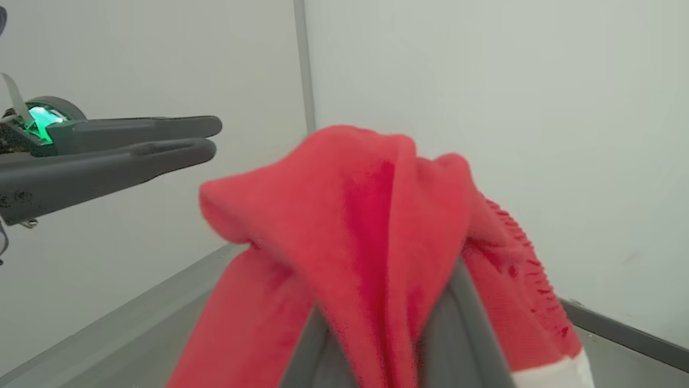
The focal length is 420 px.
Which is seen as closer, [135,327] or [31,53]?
[31,53]

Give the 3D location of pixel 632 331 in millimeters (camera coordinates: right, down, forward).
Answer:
(509, 243, 697)

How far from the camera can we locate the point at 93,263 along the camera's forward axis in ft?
2.443

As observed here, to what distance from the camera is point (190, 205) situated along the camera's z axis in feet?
2.803

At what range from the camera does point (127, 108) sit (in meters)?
0.736

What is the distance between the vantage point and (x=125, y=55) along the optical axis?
721 mm

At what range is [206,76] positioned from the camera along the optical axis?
0.834 metres

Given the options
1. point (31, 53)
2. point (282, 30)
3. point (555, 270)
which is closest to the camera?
point (31, 53)

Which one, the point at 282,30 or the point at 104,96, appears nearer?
the point at 104,96

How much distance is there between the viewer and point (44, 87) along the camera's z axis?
0.649m

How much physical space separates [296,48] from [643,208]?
767mm

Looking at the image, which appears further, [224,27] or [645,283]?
[224,27]

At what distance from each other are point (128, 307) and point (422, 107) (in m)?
0.678

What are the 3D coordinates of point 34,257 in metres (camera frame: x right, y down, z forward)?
(-0.480, 0.098, 0.682)

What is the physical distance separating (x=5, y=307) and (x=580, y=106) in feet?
3.096

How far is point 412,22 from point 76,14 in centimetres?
54.9

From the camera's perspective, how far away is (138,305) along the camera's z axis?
0.814 metres

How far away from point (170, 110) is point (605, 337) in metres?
0.894

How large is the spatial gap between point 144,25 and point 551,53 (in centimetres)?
66.5

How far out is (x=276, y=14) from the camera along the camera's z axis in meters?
0.927

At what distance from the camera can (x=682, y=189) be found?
57.9 cm

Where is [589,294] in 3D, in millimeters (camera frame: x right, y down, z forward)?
(451, 183, 738)

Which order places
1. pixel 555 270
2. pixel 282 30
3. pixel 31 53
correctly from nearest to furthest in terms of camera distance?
1. pixel 31 53
2. pixel 555 270
3. pixel 282 30
